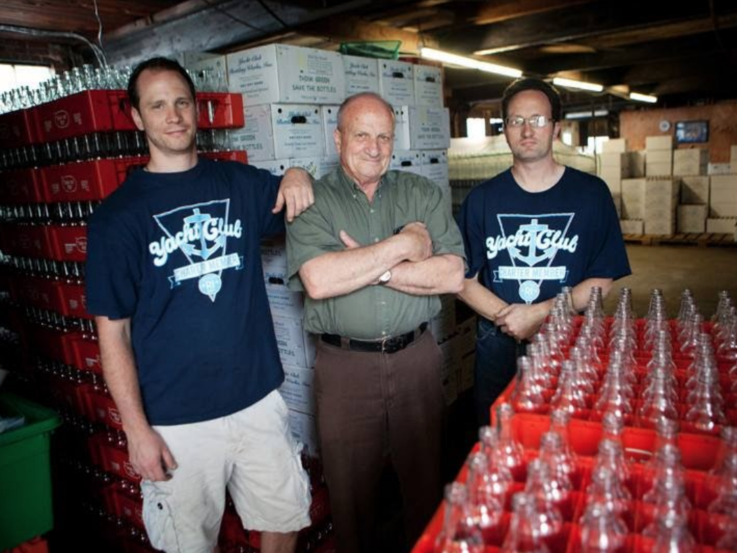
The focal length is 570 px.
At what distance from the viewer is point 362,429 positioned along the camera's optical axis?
7.82 ft

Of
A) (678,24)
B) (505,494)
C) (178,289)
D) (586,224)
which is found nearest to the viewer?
(505,494)

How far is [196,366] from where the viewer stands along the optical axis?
83.4 inches

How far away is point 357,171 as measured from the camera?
7.60 feet

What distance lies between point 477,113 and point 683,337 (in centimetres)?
1444

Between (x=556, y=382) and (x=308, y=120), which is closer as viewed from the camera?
(x=556, y=382)

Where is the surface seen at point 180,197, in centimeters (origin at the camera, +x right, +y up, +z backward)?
(-70, 29, -211)

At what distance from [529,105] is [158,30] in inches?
150

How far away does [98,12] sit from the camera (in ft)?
15.2

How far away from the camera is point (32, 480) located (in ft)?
8.15

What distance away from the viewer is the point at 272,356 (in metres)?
2.34

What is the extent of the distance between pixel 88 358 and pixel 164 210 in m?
1.31

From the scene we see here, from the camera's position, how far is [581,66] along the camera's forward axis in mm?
8490

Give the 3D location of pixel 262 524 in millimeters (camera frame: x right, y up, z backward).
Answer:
(-444, -1034, -2371)

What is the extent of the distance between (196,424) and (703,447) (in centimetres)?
168

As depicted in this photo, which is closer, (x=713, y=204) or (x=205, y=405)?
(x=205, y=405)

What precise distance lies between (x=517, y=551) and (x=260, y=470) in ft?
4.98

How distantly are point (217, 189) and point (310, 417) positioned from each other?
158 centimetres

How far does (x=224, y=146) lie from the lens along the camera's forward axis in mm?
3143

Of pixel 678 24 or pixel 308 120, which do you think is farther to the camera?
pixel 678 24

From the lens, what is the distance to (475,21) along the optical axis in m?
5.71

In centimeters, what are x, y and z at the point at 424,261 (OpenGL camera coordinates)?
(22, 6, -221)

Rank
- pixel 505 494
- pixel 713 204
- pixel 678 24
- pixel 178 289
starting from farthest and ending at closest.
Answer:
pixel 713 204 → pixel 678 24 → pixel 178 289 → pixel 505 494
